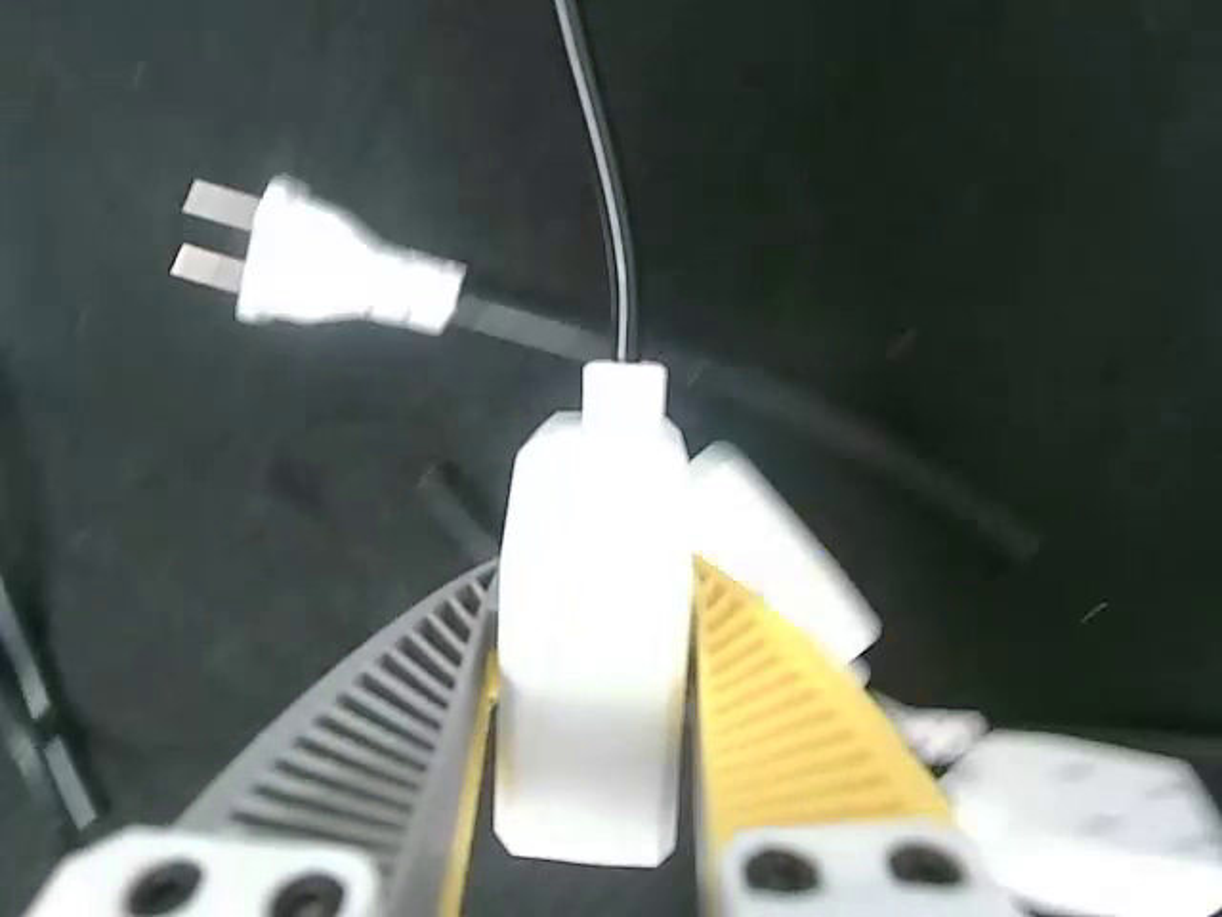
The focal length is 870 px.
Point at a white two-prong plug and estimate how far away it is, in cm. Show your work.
Pixel: (327, 281)
Edges: (181, 245), (450, 260)
Size in the image = sqrt((450 - 181)^2 + (260 - 245)^2) = 269 px
Physical size: about 5.3 cm
Depth = focal length * physical size / size in the image = 870 * 5.3 / 269 = 17.1 cm
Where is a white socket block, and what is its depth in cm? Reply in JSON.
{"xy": [589, 633], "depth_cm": 11.5}
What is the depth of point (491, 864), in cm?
20.7
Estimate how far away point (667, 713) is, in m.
0.115
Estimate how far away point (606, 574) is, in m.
0.116
